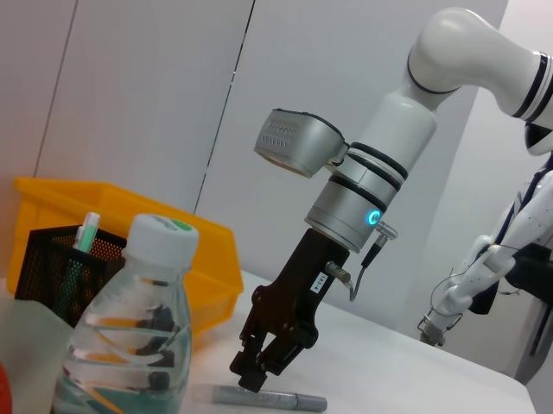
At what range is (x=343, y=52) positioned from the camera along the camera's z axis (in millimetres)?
861

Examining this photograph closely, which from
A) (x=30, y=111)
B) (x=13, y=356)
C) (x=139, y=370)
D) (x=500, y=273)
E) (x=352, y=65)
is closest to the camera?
(x=139, y=370)

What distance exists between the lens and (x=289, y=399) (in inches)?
18.61

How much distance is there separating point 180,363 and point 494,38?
374 mm

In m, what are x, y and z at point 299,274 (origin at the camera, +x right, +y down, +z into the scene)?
(0.025, 0.056, 0.452)

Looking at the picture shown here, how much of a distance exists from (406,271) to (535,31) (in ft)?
6.008

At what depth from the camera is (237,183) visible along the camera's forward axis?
3.032ft

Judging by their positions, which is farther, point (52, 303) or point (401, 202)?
point (401, 202)

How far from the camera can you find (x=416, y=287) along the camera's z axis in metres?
2.408

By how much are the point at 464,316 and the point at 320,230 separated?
203.4 cm

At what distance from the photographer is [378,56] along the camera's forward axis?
0.846 m

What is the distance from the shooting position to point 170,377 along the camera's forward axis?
0.790ft

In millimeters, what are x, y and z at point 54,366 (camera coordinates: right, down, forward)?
(-149, 110, 369)

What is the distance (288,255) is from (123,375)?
0.684 m

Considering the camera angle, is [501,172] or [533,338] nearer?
[533,338]

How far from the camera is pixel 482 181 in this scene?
2.302 meters

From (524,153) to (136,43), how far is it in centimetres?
201.9

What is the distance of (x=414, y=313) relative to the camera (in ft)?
7.917

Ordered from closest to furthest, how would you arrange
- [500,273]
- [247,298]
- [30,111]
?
[30,111] < [247,298] < [500,273]

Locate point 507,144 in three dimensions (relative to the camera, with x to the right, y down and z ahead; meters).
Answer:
(1.011, -0.279, 2.268)

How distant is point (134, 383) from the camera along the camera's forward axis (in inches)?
9.09

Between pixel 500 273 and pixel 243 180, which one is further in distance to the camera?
pixel 500 273

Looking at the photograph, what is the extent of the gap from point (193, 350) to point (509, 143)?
208.8cm
